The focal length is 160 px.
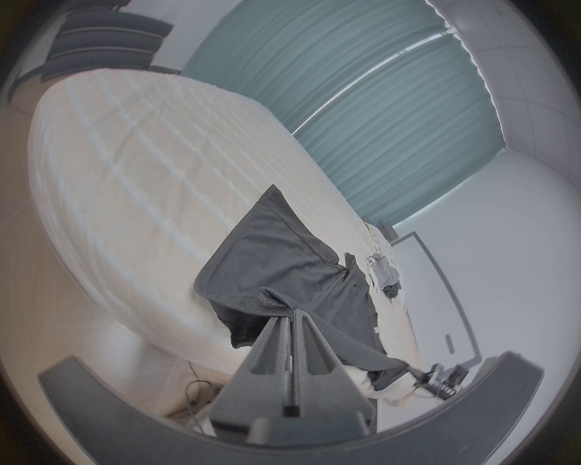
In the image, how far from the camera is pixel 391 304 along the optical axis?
848 millimetres

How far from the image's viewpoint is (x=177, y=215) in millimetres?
182

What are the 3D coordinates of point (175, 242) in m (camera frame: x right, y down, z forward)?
(-0.139, 0.012, 0.167)

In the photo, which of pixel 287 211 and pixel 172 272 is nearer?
pixel 172 272

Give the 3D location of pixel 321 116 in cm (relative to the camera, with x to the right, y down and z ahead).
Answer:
(32.0, -114.7, 132.1)

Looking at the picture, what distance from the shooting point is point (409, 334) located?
0.849 m

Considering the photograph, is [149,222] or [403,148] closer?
[149,222]

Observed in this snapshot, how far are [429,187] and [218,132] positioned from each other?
2230 mm

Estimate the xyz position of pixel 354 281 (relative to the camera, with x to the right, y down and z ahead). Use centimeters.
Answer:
(22.2, 16.6, 50.4)

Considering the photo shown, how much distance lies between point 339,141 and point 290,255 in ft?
5.150

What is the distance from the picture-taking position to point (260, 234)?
0.934 ft

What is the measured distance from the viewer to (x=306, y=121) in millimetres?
1373

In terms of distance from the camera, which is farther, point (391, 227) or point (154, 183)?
point (391, 227)

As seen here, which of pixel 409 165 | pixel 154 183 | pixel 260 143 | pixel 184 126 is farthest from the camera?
pixel 409 165

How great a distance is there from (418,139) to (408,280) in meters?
1.457

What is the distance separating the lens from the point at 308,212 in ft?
1.746

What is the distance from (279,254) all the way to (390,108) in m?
1.809

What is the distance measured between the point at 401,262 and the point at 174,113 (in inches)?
78.44

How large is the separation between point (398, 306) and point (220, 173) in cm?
114.6

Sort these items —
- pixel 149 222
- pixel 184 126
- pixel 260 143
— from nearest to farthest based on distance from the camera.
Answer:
pixel 149 222 < pixel 184 126 < pixel 260 143

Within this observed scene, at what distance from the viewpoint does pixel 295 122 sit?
139.8 centimetres

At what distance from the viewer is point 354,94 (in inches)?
44.56

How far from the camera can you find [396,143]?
1305 mm
